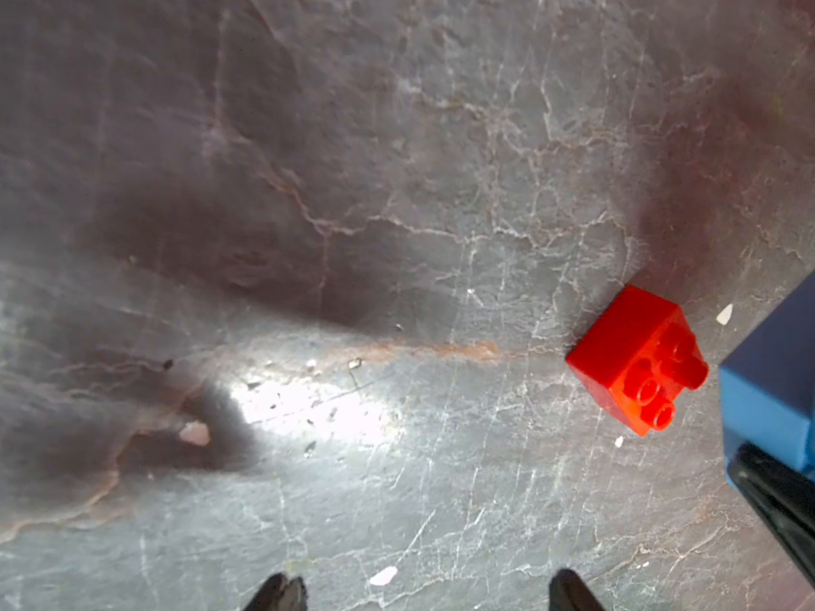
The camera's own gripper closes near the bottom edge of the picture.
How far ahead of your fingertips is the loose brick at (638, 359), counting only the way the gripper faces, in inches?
Roughly 2.3 inches
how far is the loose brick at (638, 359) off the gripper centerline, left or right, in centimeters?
6.3 centimeters right
